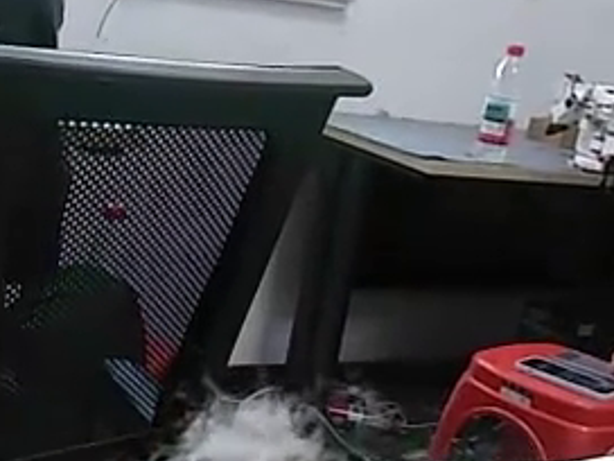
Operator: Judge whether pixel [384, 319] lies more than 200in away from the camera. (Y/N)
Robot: N
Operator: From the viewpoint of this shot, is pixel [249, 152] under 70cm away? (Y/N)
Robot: Y
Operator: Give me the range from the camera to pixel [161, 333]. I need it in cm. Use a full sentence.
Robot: The camera is separated from pixel [161, 333] by 60.5cm.
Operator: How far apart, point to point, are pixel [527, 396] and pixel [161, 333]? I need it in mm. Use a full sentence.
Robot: The direct distance between pixel [527, 396] and pixel [161, 333] works out to 1140mm.
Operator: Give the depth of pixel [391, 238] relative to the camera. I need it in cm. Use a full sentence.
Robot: In this image, the depth of pixel [391, 238] is roughly 238.0cm.
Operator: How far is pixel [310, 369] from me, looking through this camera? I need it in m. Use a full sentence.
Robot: The range from the camera to pixel [310, 369] is 2.257m.
